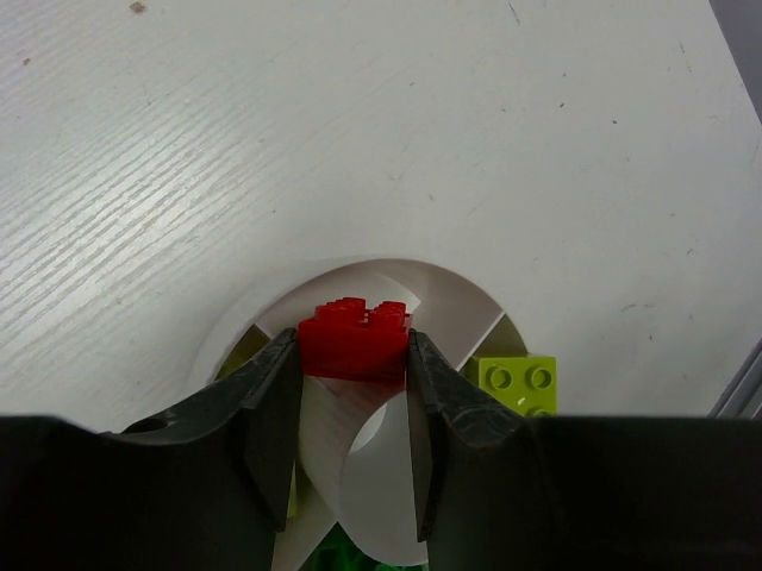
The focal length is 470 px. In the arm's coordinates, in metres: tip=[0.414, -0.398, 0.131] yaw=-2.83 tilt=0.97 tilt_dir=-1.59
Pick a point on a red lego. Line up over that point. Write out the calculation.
Red lego: at (350, 342)
Spot straight below the gripper: (355, 342)
Error right in the image ≈ -0.006 m
Error up in the image ≈ 0.002 m
Image right, in the arm's axes = (cos(yaw), sin(yaw)) = (cos(-2.83), sin(-2.83)) = (-0.952, -0.307)
Image up, in the arm's axes = (-sin(yaw), cos(yaw)) = (0.307, -0.952)
Move = error right × image right + error up × image up = -0.006 × (-0.952, -0.307) + 0.002 × (0.307, -0.952) = (0.006, 0.000) m
New position = tip + move = (0.414, -0.398) + (0.006, 0.000) = (0.420, -0.398) m
Distance to move = √(0.006² + 0.000²) = 0.006 m
Lined up before the move (within 0.02 m)? 0.006 < 0.02, so yes
